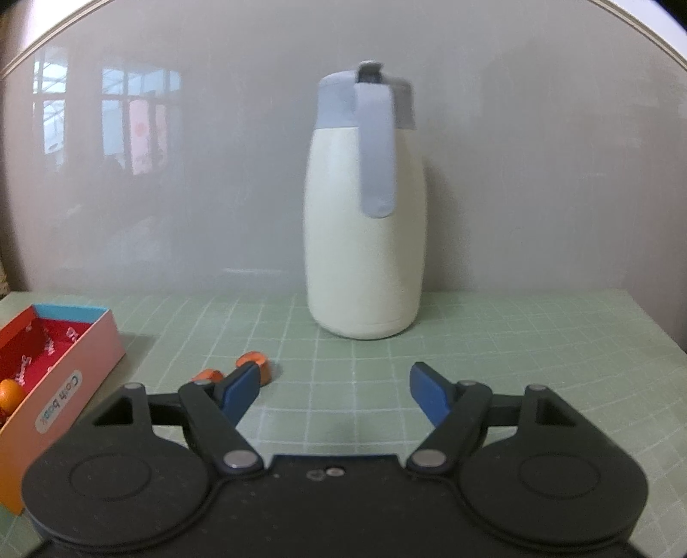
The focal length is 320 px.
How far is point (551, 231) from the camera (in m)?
0.393
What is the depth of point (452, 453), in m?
0.058
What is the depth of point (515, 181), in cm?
36.9
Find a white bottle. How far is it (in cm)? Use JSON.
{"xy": [366, 196], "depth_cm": 22.0}
